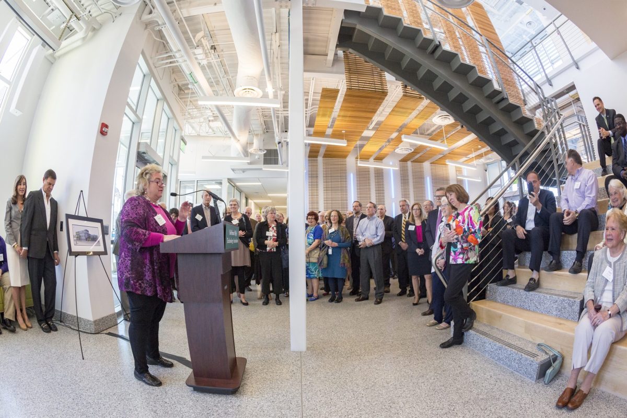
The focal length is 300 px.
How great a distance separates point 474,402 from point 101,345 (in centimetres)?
310

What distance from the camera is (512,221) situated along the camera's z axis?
10.9 feet

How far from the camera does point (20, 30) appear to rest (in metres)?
3.99

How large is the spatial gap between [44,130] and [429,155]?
1132 cm

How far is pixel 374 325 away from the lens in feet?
10.8

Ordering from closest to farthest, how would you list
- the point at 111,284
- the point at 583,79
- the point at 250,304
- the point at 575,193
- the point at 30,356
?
1. the point at 30,356
2. the point at 575,193
3. the point at 111,284
4. the point at 250,304
5. the point at 583,79

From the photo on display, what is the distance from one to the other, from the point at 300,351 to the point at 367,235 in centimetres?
232

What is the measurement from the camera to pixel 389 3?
5062mm

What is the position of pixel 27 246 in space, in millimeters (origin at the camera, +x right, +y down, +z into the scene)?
(-3034, 397, 3186)

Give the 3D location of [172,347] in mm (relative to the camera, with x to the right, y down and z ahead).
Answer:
(-1293, 1265, 2744)

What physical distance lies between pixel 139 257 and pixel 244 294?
3.15 metres

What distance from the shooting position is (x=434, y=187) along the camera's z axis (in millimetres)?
12586

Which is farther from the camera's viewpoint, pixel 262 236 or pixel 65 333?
pixel 262 236

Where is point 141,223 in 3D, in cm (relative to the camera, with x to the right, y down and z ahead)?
(-111, 10, 194)

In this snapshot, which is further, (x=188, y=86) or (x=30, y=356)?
(x=188, y=86)

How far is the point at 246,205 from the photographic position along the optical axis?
655 inches

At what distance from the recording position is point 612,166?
355 centimetres

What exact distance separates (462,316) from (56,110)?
5.26 m

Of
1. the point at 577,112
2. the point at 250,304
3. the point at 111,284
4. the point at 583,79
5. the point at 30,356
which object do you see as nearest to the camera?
the point at 30,356

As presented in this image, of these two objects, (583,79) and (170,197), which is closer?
(583,79)

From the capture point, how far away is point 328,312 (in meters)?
3.95

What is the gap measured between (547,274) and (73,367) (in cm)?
402

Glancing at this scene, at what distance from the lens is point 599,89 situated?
5344mm
